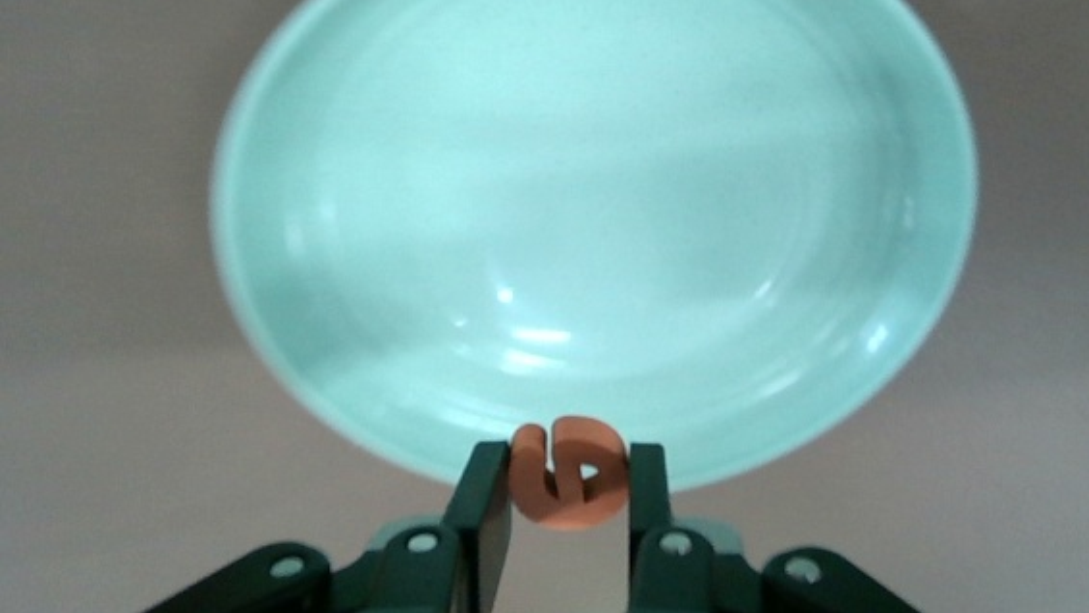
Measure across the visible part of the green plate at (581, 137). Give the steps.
Physical size ~ 18.8 cm
Edge pixels: (215, 171), (976, 202)
Size in pixels = sqrt((976 - 215)**2 + (202 - 171)**2) = 762 px
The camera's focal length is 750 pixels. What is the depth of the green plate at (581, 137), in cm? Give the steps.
Depth = focal length * physical size / size in pixels = 750 * 18.8 / 762 = 18.5 cm
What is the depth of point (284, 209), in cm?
19.2
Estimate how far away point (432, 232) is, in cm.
21.3
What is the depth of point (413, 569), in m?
0.111
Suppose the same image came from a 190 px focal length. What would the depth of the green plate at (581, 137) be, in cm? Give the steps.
Depth = focal length * physical size / size in pixels = 190 * 18.8 / 762 = 4.7 cm
